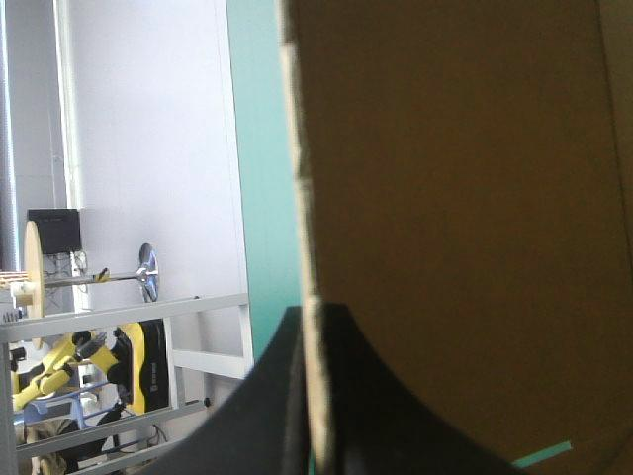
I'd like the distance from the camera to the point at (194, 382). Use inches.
Approximately 108.2 in.
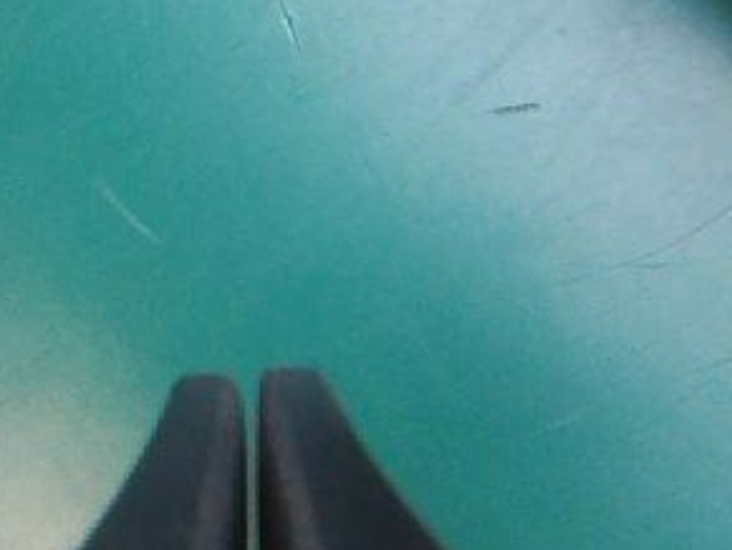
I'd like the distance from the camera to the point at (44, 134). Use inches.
Approximately 10.6 in.
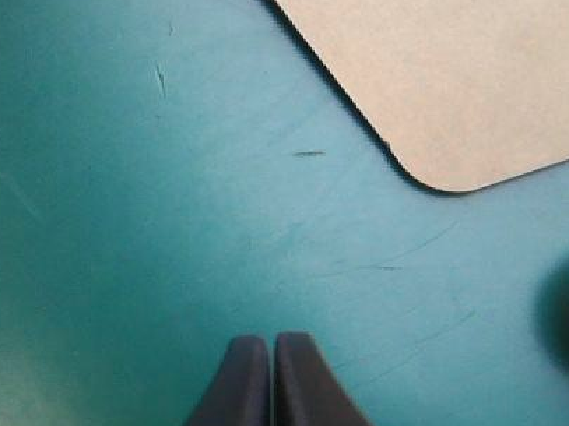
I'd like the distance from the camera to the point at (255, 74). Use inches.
Approximately 8.3 in.
